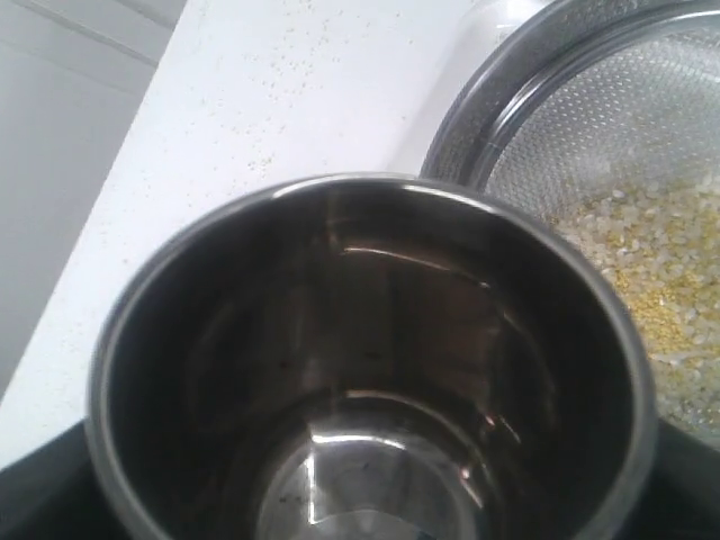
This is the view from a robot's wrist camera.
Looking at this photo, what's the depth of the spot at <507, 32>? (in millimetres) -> Relative to the camera, the spot at <507, 32> sits at a depth of 291 mm.
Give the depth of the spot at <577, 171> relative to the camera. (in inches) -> Seen from the camera, the spot at <577, 171> lies at a depth of 10.3 in.
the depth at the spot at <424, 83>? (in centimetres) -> The camera sees the spot at <424, 83> at a depth of 32.4 cm.
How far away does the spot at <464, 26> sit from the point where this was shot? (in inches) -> The distance from the camera to the spot at <464, 26> is 12.3 in.
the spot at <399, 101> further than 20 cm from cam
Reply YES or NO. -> YES
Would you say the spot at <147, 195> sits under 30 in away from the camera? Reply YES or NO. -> YES
